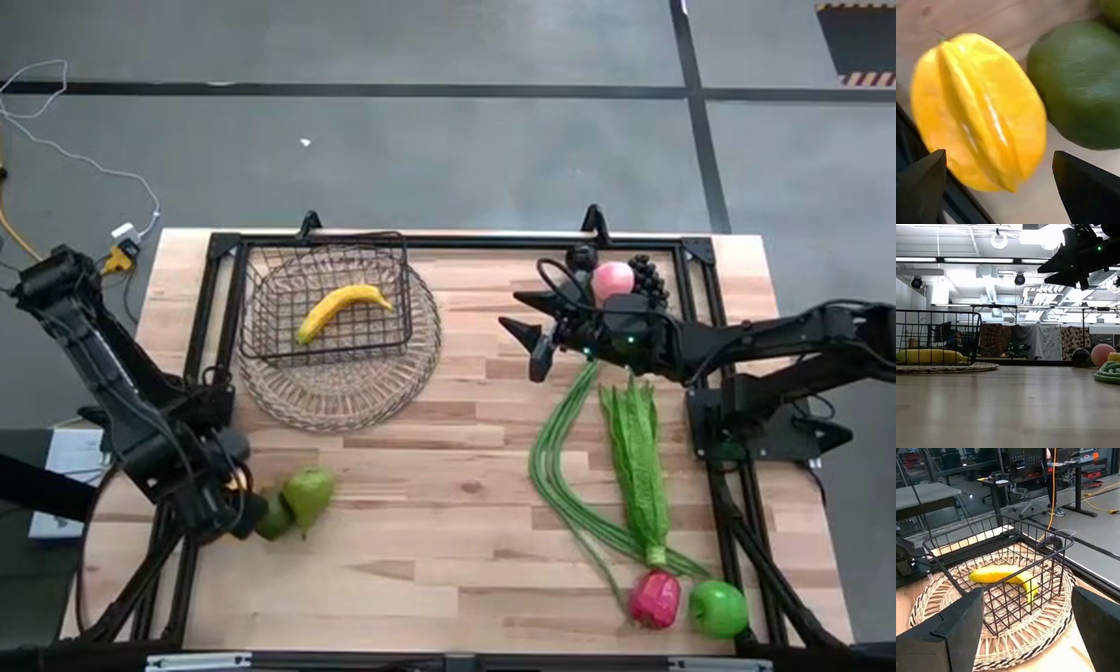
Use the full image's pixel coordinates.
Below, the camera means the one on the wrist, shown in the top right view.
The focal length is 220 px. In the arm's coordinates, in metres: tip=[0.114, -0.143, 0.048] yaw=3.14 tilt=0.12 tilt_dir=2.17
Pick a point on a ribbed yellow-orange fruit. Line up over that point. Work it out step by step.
Ribbed yellow-orange fruit: at (979, 110)
Where the gripper would land: (999, 140)
Error right in the image: about -0.011 m
Error up in the image: about 0.018 m
Image right, in the arm's axes = (cos(yaw), sin(yaw)) = (cos(3.14), sin(3.14)) = (-1.000, 0.002)
Image up, in the arm's axes = (-sin(yaw), cos(yaw)) = (-0.002, -1.000)
Move = error right * image right + error up * image up = -0.011 * (-1.000, 0.002) + 0.018 * (-0.002, -1.000) = (0.011, -0.018) m
New position = tip + move = (0.114, -0.143) + (0.011, -0.018) = (0.125, -0.161) m
Distance to move = sqrt(0.011^2 + (-0.018)^2) = 0.021 m
Lined up to begin with (within 0.02 m)? 0.021 >= 0.02, so no
